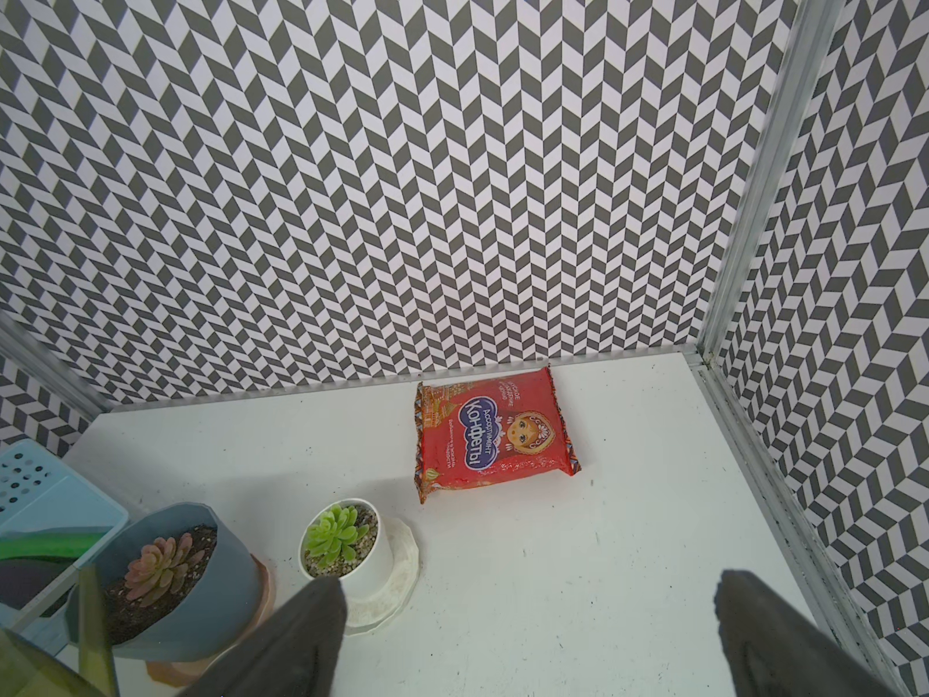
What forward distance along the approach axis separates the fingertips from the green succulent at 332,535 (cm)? 24.3cm
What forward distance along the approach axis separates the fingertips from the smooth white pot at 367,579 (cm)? 22.4cm
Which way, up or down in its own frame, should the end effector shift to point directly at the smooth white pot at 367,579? Down
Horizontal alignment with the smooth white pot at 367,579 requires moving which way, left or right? Left
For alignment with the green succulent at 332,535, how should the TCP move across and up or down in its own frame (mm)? Left: 186mm; down: 267mm
